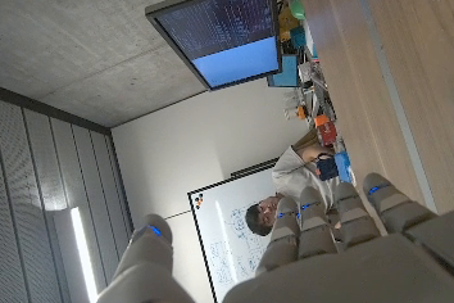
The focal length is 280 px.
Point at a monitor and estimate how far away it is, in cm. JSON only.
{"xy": [217, 23], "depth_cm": 90.4}
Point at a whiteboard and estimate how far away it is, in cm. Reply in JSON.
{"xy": [234, 248], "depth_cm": 206.0}
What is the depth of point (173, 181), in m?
2.502
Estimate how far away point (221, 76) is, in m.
1.290
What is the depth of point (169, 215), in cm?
249.2
